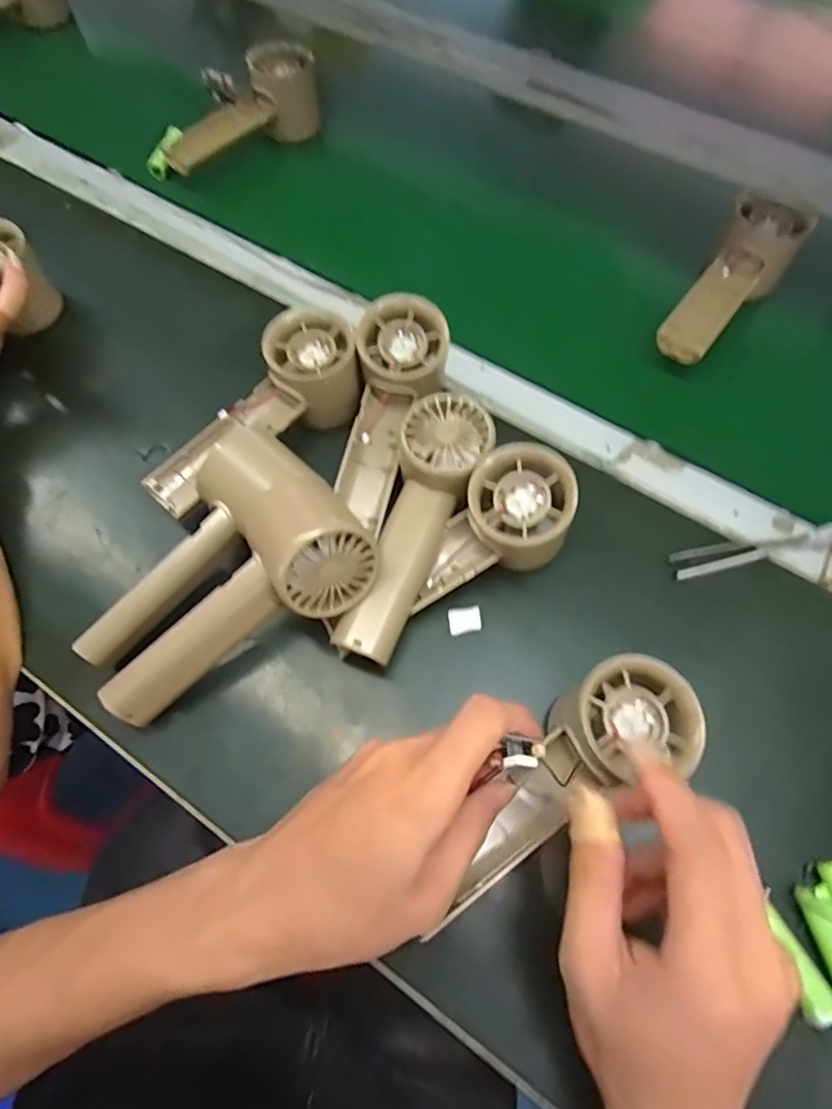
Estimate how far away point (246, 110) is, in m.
0.490
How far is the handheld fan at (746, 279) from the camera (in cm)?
42.7
